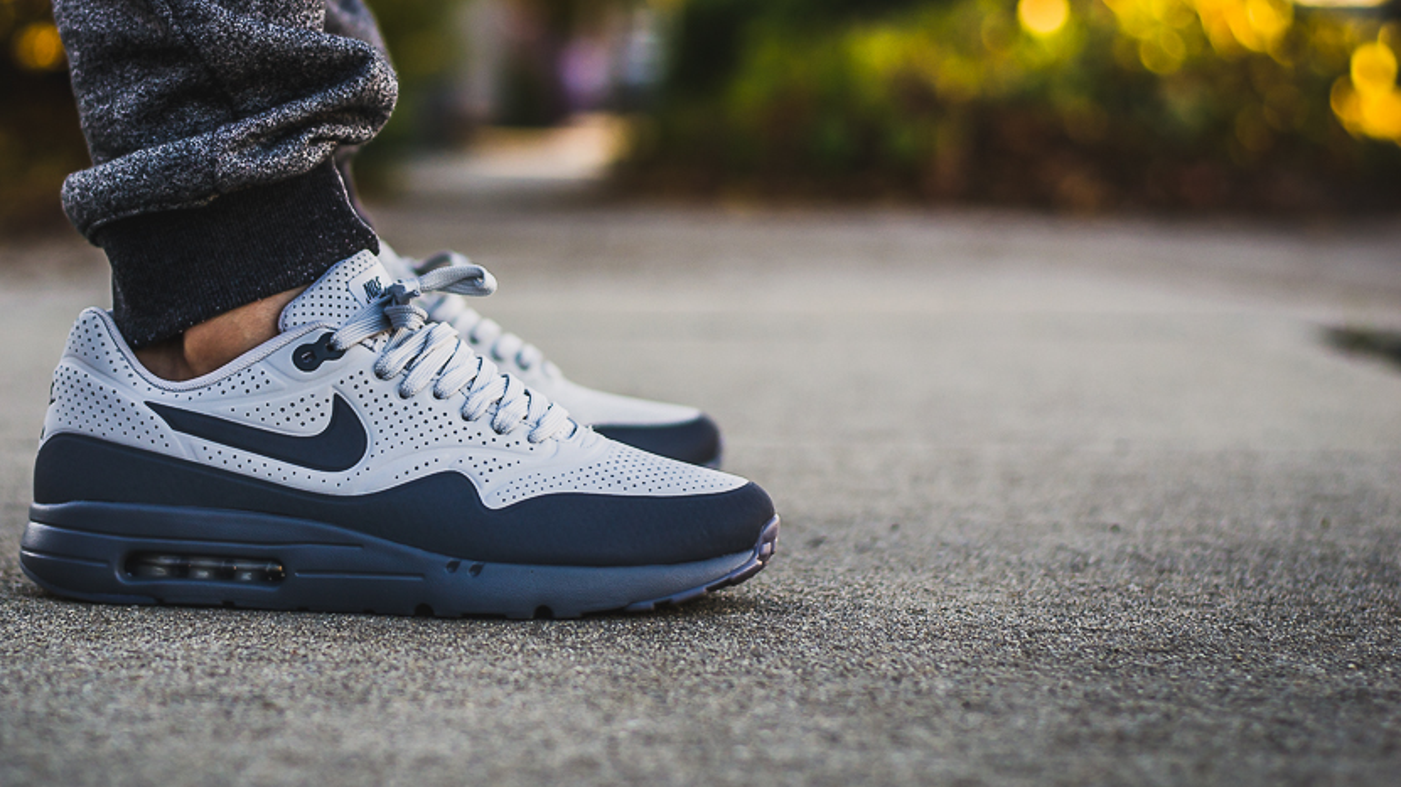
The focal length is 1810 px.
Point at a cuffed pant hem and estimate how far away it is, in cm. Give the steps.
Pixel: (230, 250)
Opposite edges: (112, 292), (353, 209)
Apparent size = √((353 − 112)² + (292 − 209)²) = 255 px
Real size ≈ 10.4 cm
Depth = focal length × real size ÷ apparent size = 1810 × 10.4 ÷ 255 = 73.8 cm
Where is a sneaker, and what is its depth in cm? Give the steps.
Pixel: (365, 474)
Opposite edges: (42, 444), (772, 516)
Apparent size = √((772 − 42)² + (516 − 444)²) = 734 px
Real size ≈ 29.5 cm
Depth = focal length × real size ÷ apparent size = 1810 × 29.5 ÷ 734 = 72.7 cm
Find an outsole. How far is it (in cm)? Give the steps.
Pixel: (332, 570)
Opposite edges: (22, 548), (752, 575)
Apparent size = √((752 − 22)² + (575 − 548)²) = 730 px
Real size ≈ 29.0 cm
Depth = focal length × real size ÷ apparent size = 1810 × 29.0 ÷ 730 = 71.9 cm
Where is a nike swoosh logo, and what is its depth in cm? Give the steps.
Pixel: (275, 444)
Opposite edges: (149, 408), (370, 447)
Apparent size = √((370 − 149)² + (447 − 408)²) = 224 px
Real size ≈ 9.0 cm
Depth = focal length × real size ÷ apparent size = 1810 × 9.0 ÷ 224 = 72.7 cm
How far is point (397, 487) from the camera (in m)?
0.722
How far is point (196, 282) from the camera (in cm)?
73.2
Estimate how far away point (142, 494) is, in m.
0.732
